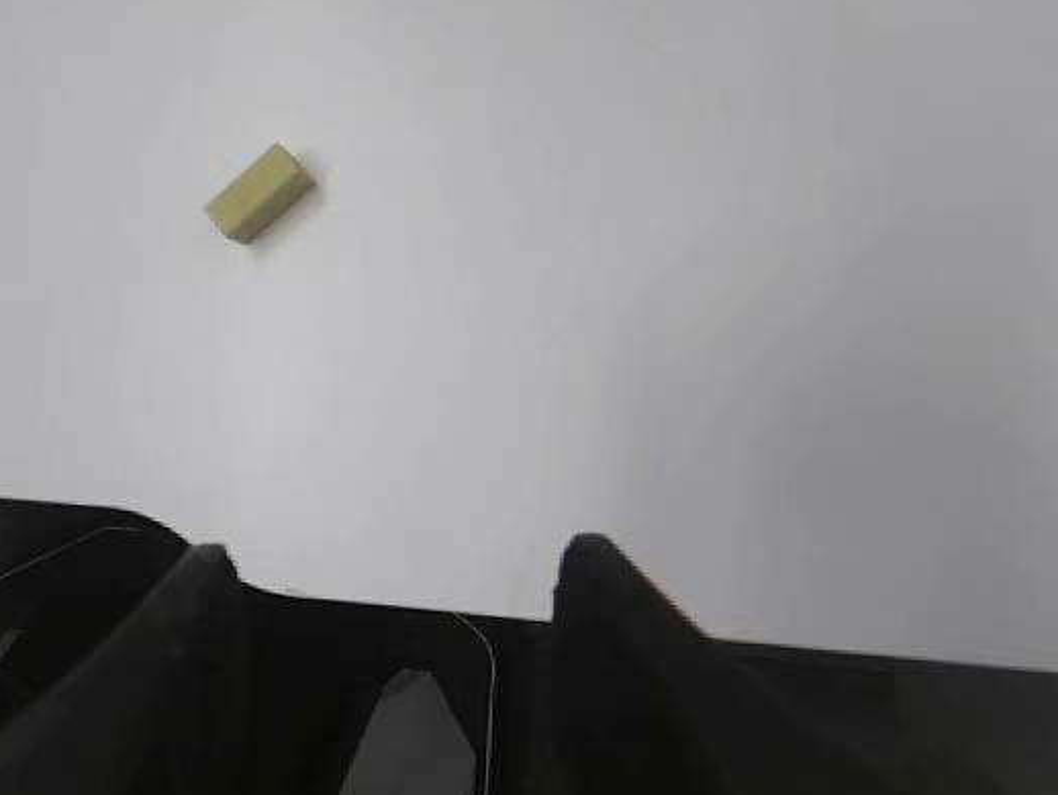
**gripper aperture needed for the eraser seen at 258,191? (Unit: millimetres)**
18 mm

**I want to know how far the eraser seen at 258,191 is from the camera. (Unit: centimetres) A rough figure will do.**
30 cm

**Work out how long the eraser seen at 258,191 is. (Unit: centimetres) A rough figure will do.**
3 cm

